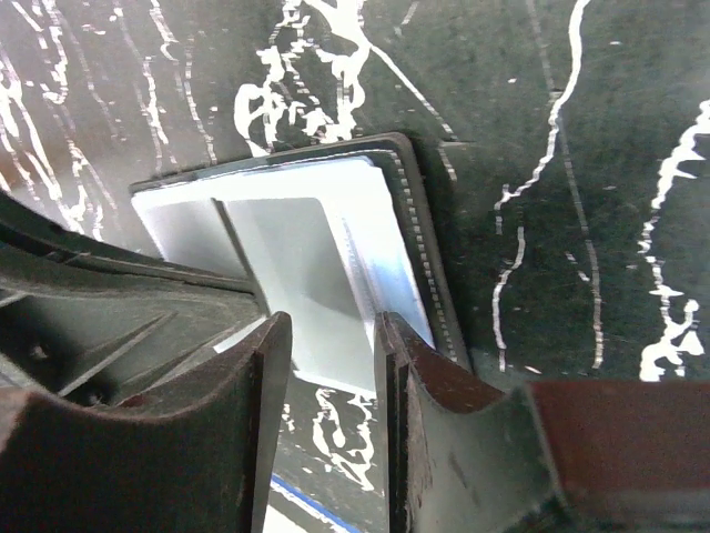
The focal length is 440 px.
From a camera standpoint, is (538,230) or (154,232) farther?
(154,232)

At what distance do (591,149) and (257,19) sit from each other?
10.0cm

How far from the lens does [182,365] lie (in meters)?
0.180

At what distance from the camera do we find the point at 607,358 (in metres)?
0.122

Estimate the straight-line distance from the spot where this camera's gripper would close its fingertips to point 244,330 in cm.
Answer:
6.6

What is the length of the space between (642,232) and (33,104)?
0.955 ft

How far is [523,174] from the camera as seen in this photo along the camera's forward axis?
0.109m

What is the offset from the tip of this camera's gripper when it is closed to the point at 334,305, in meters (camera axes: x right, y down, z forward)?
(0.000, -0.004, 0.012)

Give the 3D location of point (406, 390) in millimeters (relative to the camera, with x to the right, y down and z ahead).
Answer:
(10, 24, 88)

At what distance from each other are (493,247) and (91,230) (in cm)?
26.4

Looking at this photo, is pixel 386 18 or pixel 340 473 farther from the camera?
pixel 340 473

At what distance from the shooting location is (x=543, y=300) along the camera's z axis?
0.407ft

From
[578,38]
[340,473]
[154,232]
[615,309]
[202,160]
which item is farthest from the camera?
[340,473]

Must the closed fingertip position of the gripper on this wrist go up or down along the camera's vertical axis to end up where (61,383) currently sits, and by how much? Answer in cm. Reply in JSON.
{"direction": "down", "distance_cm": 2.4}

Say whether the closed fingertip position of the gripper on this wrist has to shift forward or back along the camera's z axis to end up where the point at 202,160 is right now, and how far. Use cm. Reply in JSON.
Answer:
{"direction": "forward", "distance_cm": 2.9}

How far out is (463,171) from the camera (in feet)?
0.386

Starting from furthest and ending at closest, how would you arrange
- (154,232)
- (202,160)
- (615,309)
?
(154,232), (202,160), (615,309)

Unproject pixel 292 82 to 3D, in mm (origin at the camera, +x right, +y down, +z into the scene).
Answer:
(-20, -58, 134)

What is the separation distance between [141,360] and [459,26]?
16.2cm

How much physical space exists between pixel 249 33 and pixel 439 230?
8.4 cm

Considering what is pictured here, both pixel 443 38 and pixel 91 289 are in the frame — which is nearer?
pixel 443 38

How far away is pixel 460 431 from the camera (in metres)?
0.047

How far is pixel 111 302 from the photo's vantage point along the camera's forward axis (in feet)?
0.512

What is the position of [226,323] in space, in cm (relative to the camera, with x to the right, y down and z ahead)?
(-5.4, 2.2, 18.4)

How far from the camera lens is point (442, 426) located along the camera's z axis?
0.179ft

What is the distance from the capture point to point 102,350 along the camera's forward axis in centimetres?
16.3

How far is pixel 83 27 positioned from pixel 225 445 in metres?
0.190
